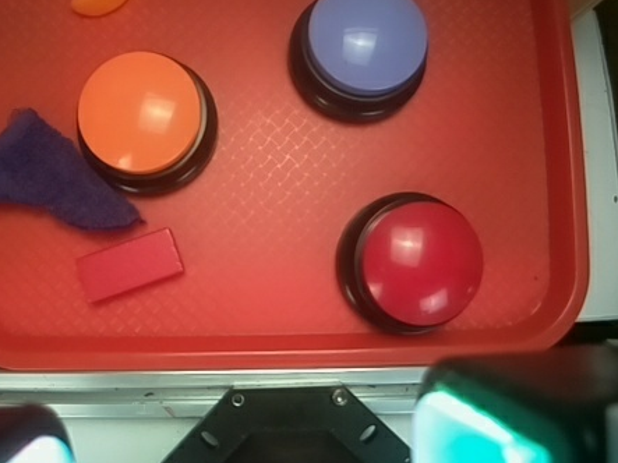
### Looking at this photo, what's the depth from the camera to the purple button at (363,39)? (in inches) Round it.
11in.

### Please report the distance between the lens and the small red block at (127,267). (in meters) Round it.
0.28m.

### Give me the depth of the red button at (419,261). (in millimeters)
270mm.

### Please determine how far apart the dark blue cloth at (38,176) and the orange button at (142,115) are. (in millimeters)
83mm.

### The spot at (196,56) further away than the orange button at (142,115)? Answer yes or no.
Yes.

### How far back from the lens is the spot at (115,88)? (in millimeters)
261mm.

